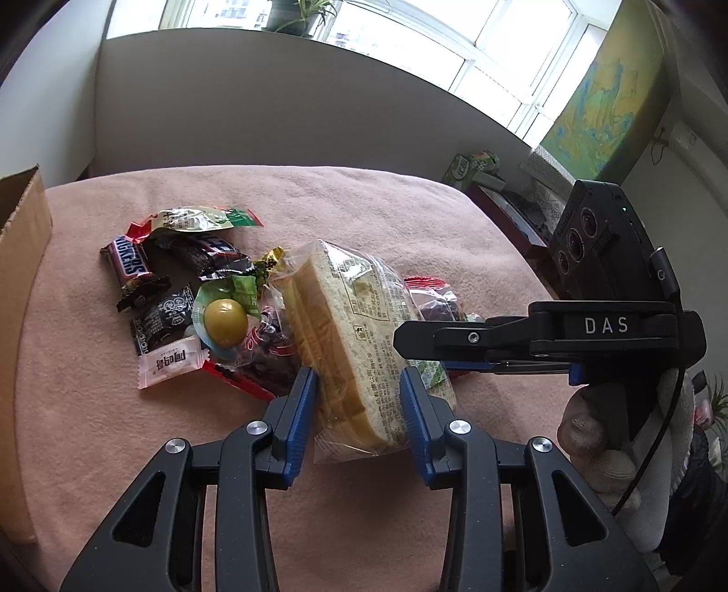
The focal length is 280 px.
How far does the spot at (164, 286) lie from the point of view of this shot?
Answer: 14.0 cm
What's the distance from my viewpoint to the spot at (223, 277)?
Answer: 15.2 cm
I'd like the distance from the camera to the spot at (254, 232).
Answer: 21.1 cm
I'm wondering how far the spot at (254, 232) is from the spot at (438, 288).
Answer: 15.6 cm
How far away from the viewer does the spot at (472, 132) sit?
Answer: 77.3 cm
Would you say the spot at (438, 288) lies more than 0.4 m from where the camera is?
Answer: No
